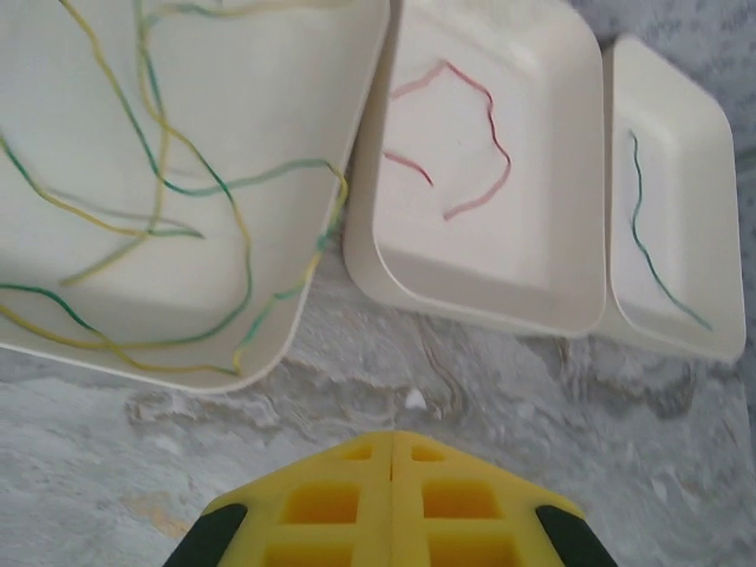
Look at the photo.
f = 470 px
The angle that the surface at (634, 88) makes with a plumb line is 7 deg.
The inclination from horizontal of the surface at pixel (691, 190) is 85 deg.
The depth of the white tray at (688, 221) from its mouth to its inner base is 74 millimeters.
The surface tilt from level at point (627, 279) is 1 deg.
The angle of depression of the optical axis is 60 deg.
